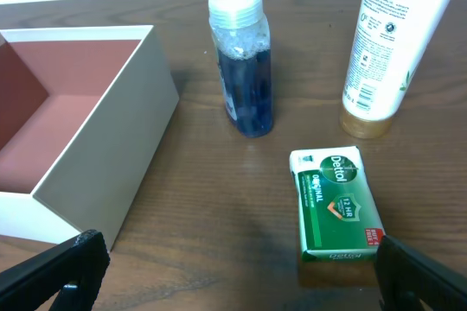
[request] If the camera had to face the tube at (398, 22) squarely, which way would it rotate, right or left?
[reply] Right
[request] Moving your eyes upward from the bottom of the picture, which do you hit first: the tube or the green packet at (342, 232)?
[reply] The green packet
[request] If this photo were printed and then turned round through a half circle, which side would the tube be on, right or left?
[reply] Left
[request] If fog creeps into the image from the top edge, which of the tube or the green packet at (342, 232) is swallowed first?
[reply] The tube
